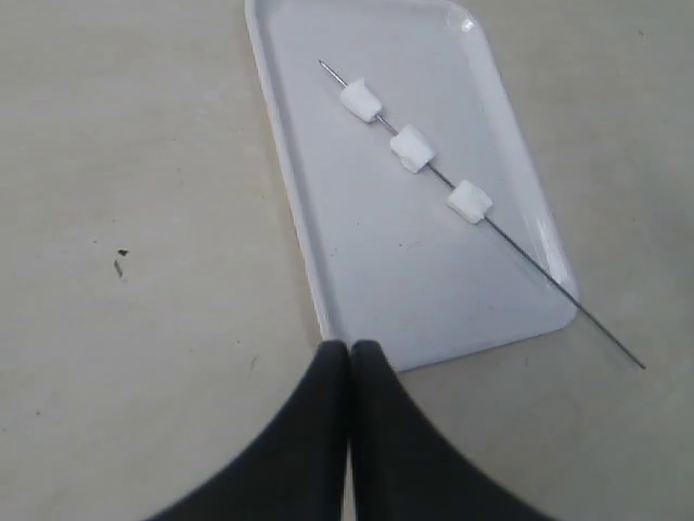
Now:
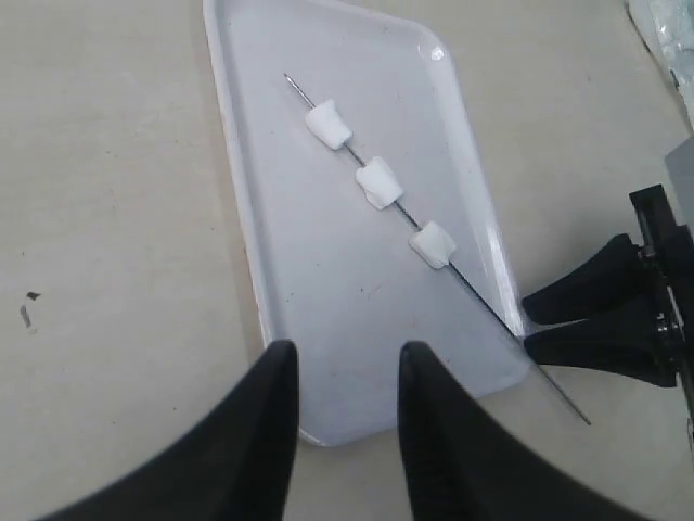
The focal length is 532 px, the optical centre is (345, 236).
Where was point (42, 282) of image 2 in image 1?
[129, 242]
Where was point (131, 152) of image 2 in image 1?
[192, 137]
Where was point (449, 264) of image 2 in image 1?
[485, 218]
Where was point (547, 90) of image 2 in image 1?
[589, 48]
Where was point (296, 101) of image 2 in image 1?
[330, 82]
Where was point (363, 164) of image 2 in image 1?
[396, 132]
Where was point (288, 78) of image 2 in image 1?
[323, 64]
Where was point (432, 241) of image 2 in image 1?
[466, 198]
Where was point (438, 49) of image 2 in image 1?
[468, 21]
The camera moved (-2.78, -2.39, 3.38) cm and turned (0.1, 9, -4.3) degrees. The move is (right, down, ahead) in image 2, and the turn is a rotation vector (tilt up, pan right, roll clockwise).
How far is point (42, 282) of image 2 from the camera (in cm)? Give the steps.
In image 1: (129, 242)
Lens distortion: small
Without the rotation = (129, 242) rotated by (-0.1, -9, 4.3) degrees = (24, 223)
Parallax in y = 223 - 282 = -59 px
Pixels from centre = 223 - 236 = -13 px
Depth = (focal length * move down - pixels from centre * move ahead) / parallax = (532 * (-2.39) - (-13) * 3.38) / (-59) = (-1271.48 - (-43.94)) / (-59) = -1227.54 / (-59) = 20.8 cm
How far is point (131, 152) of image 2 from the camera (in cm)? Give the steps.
In image 1: (192, 137)
Lens distortion: small
Without the rotation = (192, 137) rotated by (-0.1, -9, 4.3) degrees = (105, 117)
Parallax in y = 117 - 152 = -35 px
Pixels from centre = 117 - 236 = -119 px
Depth = (focal length * move down - pixels from centre * move ahead) / parallax = (532 * (-2.39) - (-119) * 3.38) / (-35) = (-1271.48 - (-402.22)) / (-35) = -869.26 / (-35) = 24.8 cm
